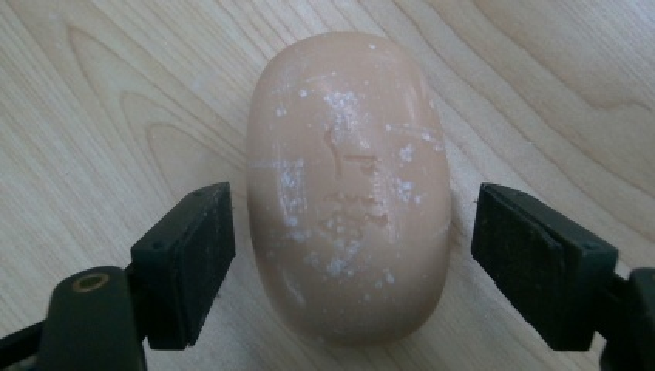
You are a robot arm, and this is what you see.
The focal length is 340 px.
[request] I'd like the distance from the camera to point (172, 144).
[reply] The depth of point (172, 144) is 11.7 cm.
[request] point (544, 218) further than 20 cm from cam
[reply] no
[request] please estimate depth for point (212, 220)
[reply] Point (212, 220) lies at roughly 8.0 cm from the camera.
